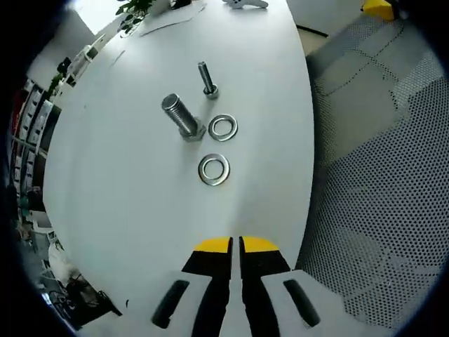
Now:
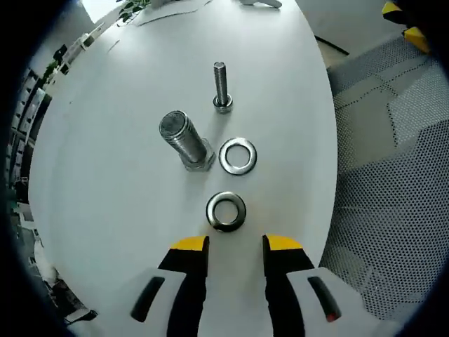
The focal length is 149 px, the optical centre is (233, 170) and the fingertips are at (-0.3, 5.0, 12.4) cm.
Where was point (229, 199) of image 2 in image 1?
[216, 159]
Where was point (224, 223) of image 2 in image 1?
[212, 178]
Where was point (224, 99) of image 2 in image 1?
[211, 88]
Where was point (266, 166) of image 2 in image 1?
[247, 134]
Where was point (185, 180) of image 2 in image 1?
[181, 148]
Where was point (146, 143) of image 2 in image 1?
[149, 128]
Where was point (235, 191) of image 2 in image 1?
[221, 153]
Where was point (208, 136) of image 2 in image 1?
[199, 115]
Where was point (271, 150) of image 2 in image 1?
[252, 123]
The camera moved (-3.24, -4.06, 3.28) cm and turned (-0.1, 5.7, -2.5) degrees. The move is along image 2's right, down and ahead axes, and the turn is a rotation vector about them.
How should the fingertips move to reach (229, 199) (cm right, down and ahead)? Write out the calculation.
In image 1: (216, 159)
Lens distortion: small
With the camera's turn undone = (216, 159) rotated by (0.1, -5.7, 2.5) degrees = (201, 157)
Shift in y = 157 − 199 = -42 px
Pixels from centre = 157 − 170 = -13 px
Depth = (focal length × move down − pixels from centre × move ahead) ÷ shift = (149 × (-4.06) − (-13) × 3.28) ÷ (-42) = (-604.94 − (-42.64)) ÷ (-42) = -562.3 ÷ (-42) = 13.4 cm
Right of the camera = (x − centre x) × depth ÷ focal length = (229 − 233) × 13.4 ÷ 149 = -0.4 cm
Down from the camera = (y − centre y) × depth ÷ focal length = (199 − 170) × 13.4 ÷ 149 = 2.6 cm
Offset = (right, down, depth) − fingertips = (-0.4, 2.6, 13.4) − (-0.3, 5.0, 12.4) = (-0.1, -2.4, 1.0) cm
Between the fingers? no
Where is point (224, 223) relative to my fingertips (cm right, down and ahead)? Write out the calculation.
In image 1: (212, 178)
Lens distortion: small
With the camera's turn undone = (212, 178) rotated by (0.1, -5.7, 2.5) degrees = (196, 177)
Shift in y = 177 − 223 = -46 px
Pixels from centre = 177 − 170 = 7 px
Depth = (focal length × move down − pixels from centre × move ahead) ÷ shift = (149 × (-4.06) − 7 × 3.28) ÷ (-46) = (-604.94 − 22.96) ÷ (-46) = -627.9 ÷ (-46) = 13.7 cm
Right of the camera ≈ -0.9 cm
Down from the camera ≈ 5.1 cm
Offset = (right, down, depth) − fingertips = (-0.9, 5.1, 13.7) − (-0.3, 5.0, 12.4) = (-0.6, 0.1, 1.3) cm
Between the fingers? maybe
